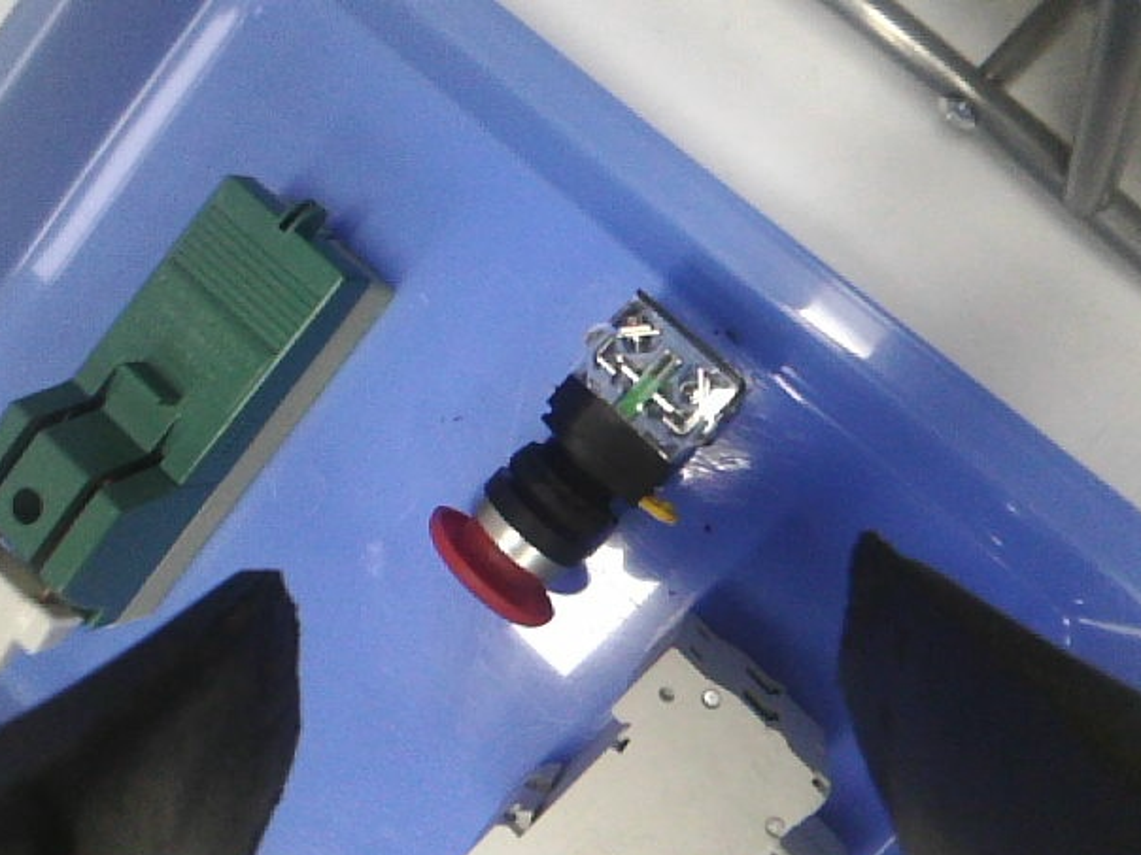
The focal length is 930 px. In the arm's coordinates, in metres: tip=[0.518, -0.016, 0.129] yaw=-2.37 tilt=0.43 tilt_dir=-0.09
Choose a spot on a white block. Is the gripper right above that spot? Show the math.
White block: at (673, 803)
Going straight down, the gripper lands at: (688, 540)
Gap right in the image ≈ 0.003 m
Gap up in the image ≈ -0.047 m
Image right, in the arm's axes = (cos(yaw), sin(yaw)) = (cos(-2.37), sin(-2.37)) = (-0.717, -0.697)
Image up, in the arm's axes = (-sin(yaw), cos(yaw)) = (0.697, -0.717)
Move = gap right * image right + gap up * image up = 0.003 * (-0.717, -0.697) + (-0.047) * (0.697, -0.717) = (-0.035, 0.032) m
New position = tip + move = (0.518, -0.016) + (-0.035, 0.032) = (0.483, 0.016) m
Length of the move = sqrt((-0.035)^2 + 0.032^2) = 0.047 m
Lined up (within 0.02 m)? 0.047 >= 0.02, so no
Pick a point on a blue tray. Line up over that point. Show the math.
Blue tray: at (454, 246)
Going straight down, the gripper lands at: (688, 540)
Gap right in the image ≈ -0.062 m
Gap up in the image ≈ 0.071 m
Image right, in the arm's axes = (cos(yaw), sin(yaw)) = (cos(-2.37), sin(-2.37)) = (-0.717, -0.697)
Image up, in the arm's axes = (-sin(yaw), cos(yaw)) = (0.697, -0.717)
Move = gap right * image right + gap up * image up = -0.062 * (-0.717, -0.697) + 0.071 * (0.697, -0.717) = (0.094, -0.008) m
New position = tip + move = (0.518, -0.016) + (0.094, -0.008) = (0.612, -0.024) m
Length of the move = sqrt(0.094^2 + (-0.008)^2) = 0.094 m
Lined up to begin with (within 0.02 m)? 0.094 >= 0.02, so no
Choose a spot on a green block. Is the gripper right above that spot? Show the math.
Green block: at (152, 444)
Going straight down, the gripper lands at: (688, 540)
Gap right in the image ≈ -0.123 m
Gap up in the image ≈ 0.019 m
Image right, in the arm's axes = (cos(yaw), sin(yaw)) = (cos(-2.37), sin(-2.37)) = (-0.717, -0.697)
Image up, in the arm's axes = (-sin(yaw), cos(yaw)) = (0.697, -0.717)
Move = gap right * image right + gap up * image up = -0.123 * (-0.717, -0.697) + 0.019 * (0.697, -0.717) = (0.101, 0.072) m
New position = tip + move = (0.518, -0.016) + (0.101, 0.072) = (0.619, 0.056) m
Length of the move = sqrt(0.101^2 + 0.072^2) = 0.124 m
Lined up (within 0.02 m)? 0.124 >= 0.02, so no
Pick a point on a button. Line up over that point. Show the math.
Button: at (575, 484)
Going straight down, the gripper lands at: (688, 540)
Gap right in the image ≈ -0.022 m
Gap up in the image ≈ 0.015 m
Image right, in the arm's axes = (cos(yaw), sin(yaw)) = (cos(-2.37), sin(-2.37)) = (-0.717, -0.697)
Image up, in the arm's axes = (-sin(yaw), cos(yaw)) = (0.697, -0.717)
Move = gap right * image right + gap up * image up = -0.022 * (-0.717, -0.697) + 0.015 * (0.697, -0.717) = (0.026, 0.005) m
New position = tip + move = (0.518, -0.016) + (0.026, 0.005) = (0.544, -0.011) m
Length of the move = sqrt(0.026^2 + 0.005^2) = 0.026 m
Lined up to begin with (within 0.02 m)? 0.026 >= 0.02, so no
